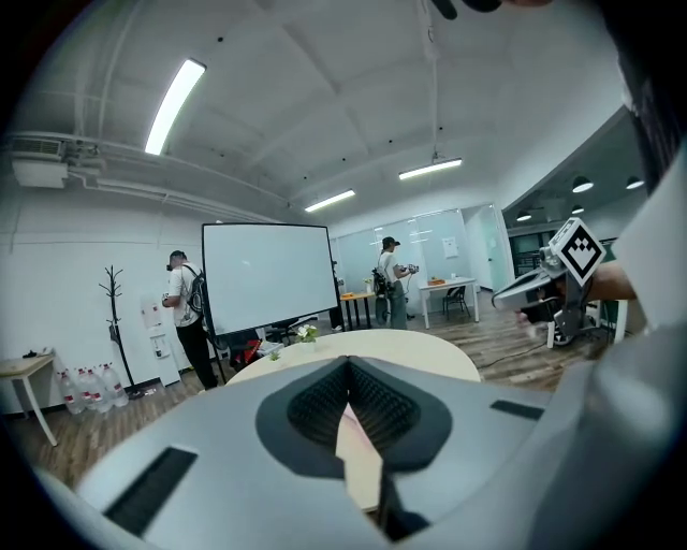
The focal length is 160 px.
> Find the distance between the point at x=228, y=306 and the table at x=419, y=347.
About 129.9 cm
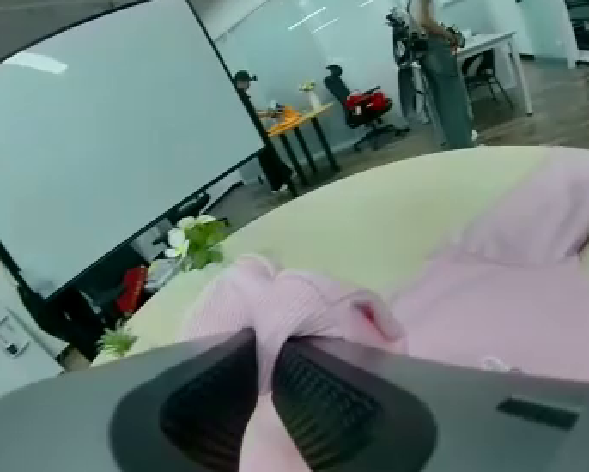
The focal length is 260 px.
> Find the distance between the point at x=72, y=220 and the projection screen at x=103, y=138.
About 33.0 cm
